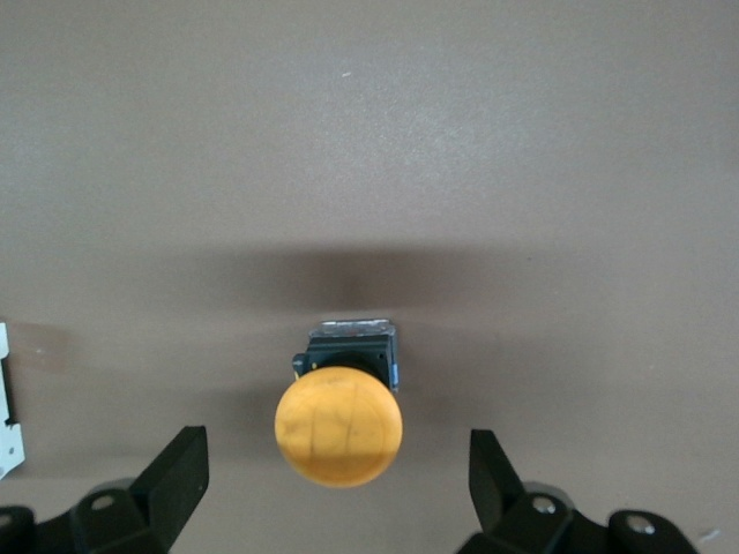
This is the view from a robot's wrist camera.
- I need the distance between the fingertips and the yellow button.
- 35 mm.
